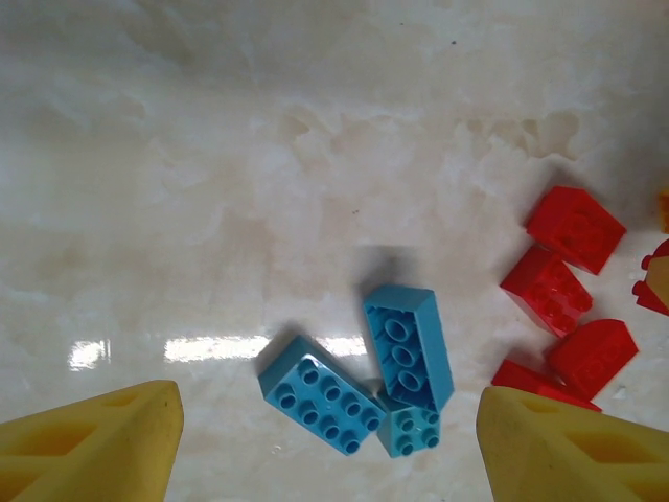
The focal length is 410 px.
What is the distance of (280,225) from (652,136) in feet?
0.794

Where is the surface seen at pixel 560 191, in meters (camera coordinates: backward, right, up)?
(-0.229, 0.131, 0.035)

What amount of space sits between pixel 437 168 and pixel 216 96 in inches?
4.49

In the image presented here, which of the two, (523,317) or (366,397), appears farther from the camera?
(523,317)

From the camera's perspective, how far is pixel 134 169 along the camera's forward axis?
170 mm

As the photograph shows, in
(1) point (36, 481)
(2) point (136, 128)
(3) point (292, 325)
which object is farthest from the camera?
(3) point (292, 325)

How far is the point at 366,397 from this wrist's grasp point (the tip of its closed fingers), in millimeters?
129

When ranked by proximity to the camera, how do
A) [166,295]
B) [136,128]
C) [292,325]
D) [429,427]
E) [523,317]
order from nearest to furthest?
[136,128]
[166,295]
[292,325]
[429,427]
[523,317]

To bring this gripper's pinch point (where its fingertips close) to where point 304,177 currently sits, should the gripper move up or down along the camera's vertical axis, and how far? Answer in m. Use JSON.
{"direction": "up", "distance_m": 0.070}

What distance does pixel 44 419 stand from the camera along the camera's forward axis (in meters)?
0.072

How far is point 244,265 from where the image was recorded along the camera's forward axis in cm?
19.5

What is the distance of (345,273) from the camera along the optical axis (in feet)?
0.699

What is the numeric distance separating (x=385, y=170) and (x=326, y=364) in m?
0.101

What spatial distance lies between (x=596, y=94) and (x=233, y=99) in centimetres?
20.5

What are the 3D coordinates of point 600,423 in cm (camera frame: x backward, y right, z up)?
(-7.2, 4.9, -3.0)

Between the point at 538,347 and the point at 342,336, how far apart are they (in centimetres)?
14.3

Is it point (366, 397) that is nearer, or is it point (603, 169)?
point (366, 397)

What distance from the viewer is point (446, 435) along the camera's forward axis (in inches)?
10.48

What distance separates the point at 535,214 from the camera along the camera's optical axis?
0.783 feet

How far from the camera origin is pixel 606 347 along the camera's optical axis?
261 millimetres

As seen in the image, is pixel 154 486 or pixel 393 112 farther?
pixel 393 112

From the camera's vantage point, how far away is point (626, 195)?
261mm

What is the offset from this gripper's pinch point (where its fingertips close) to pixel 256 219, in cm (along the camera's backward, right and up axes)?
(-9.8, -3.4, 5.1)

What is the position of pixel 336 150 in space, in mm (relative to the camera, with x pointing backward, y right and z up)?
(-195, 4, 49)

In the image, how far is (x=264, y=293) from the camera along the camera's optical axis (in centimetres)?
20.2

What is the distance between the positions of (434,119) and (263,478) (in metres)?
0.215

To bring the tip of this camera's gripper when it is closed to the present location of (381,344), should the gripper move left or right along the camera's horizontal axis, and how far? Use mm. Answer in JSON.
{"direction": "right", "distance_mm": 28}
